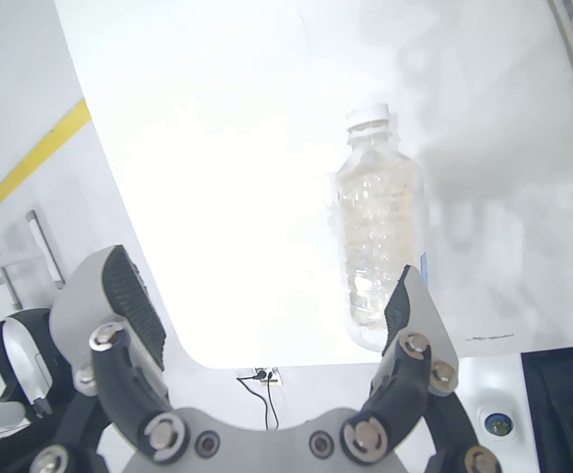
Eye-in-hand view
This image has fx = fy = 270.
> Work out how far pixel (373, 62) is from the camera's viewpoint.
0.223 m
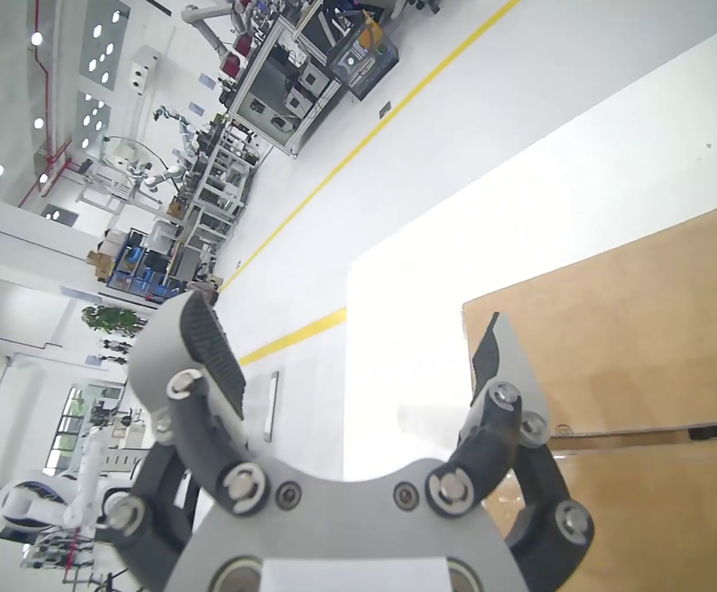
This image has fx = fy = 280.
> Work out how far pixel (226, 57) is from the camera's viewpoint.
2.709 m
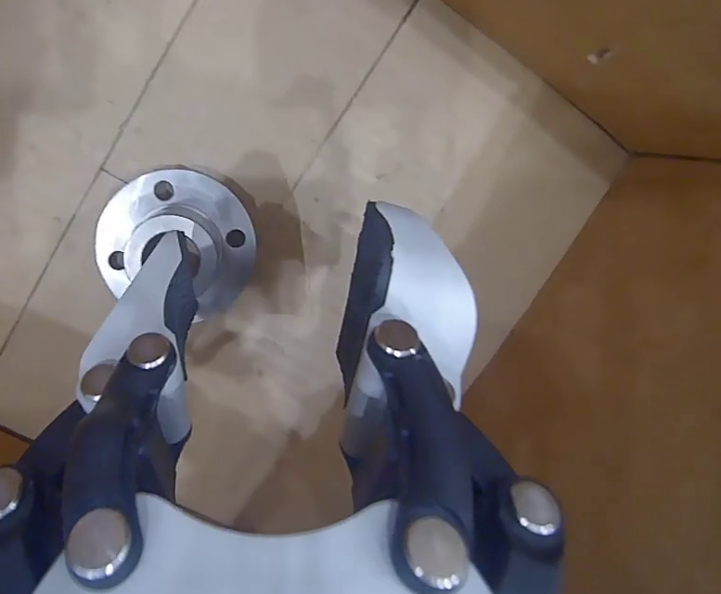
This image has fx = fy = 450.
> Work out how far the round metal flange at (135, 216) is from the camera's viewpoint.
0.138 m
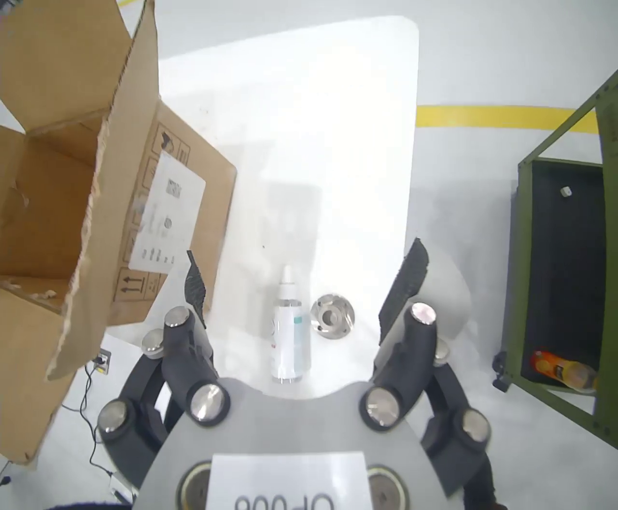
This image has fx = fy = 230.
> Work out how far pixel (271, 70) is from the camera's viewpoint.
0.396 m
